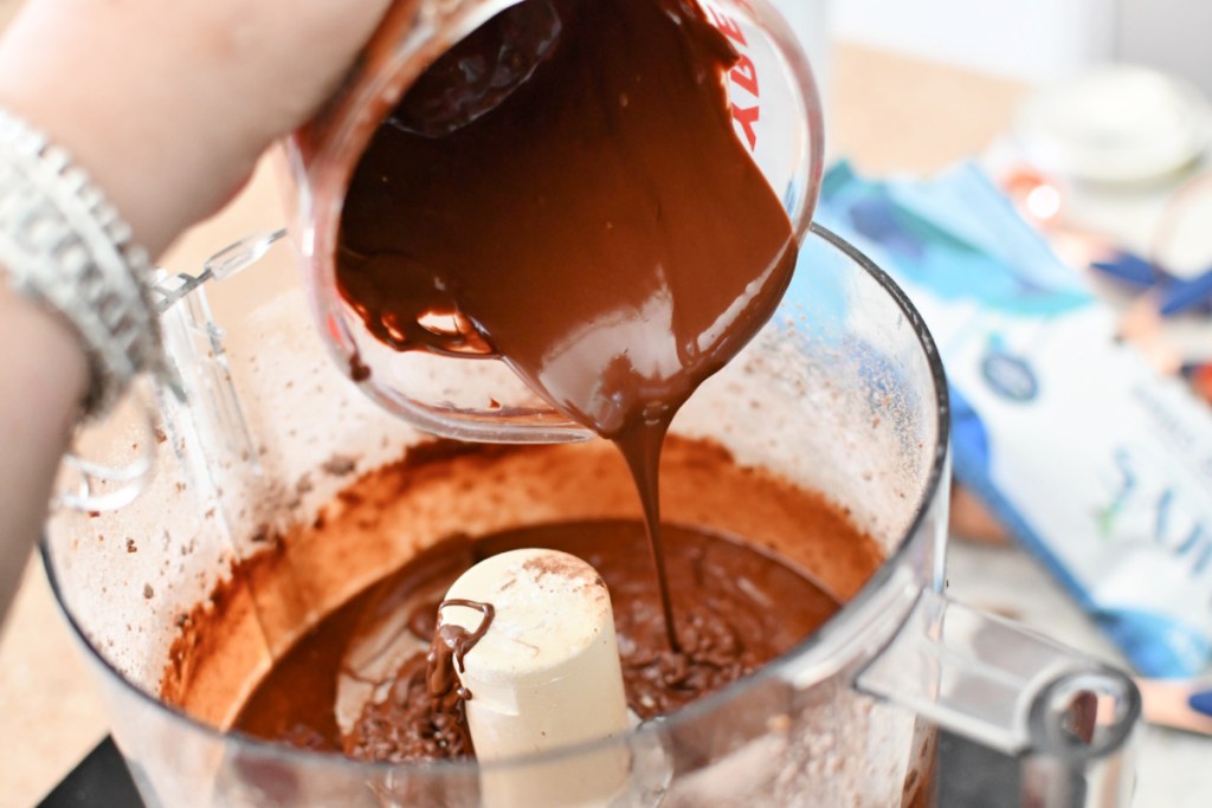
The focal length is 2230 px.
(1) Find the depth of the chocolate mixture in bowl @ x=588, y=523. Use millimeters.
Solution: The camera is 597 mm from the chocolate mixture in bowl @ x=588, y=523.
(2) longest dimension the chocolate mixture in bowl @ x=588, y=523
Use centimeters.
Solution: 17.0 cm end to end.
